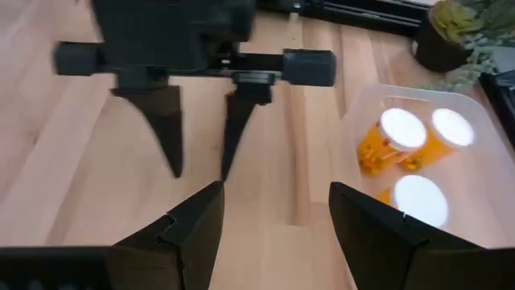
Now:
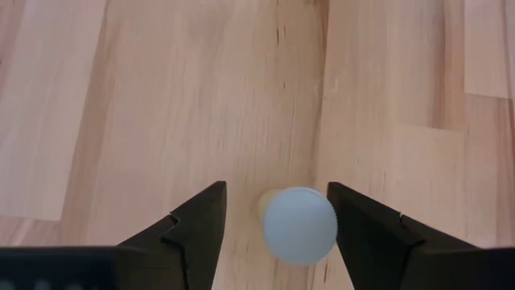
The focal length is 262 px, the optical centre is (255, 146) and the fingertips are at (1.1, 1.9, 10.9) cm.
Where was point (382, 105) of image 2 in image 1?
[258, 212]
